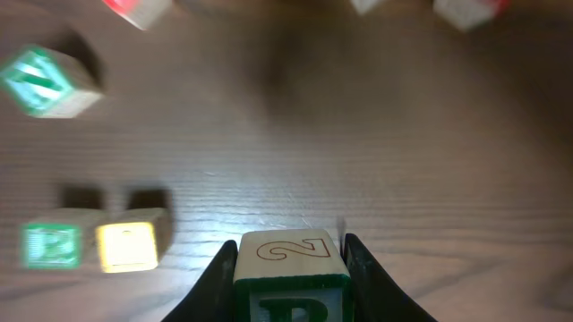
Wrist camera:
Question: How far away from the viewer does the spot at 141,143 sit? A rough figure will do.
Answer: 20 cm

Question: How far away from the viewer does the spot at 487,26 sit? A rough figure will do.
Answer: 20 cm

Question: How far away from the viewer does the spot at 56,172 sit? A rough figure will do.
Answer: 20 cm

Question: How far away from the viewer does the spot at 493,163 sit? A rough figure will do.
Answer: 21 cm

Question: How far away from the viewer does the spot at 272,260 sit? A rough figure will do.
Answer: 8 cm

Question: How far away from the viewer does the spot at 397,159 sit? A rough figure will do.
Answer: 21 cm

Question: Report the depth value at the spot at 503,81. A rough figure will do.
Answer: 21 cm

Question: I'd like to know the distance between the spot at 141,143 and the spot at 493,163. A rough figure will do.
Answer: 25 cm

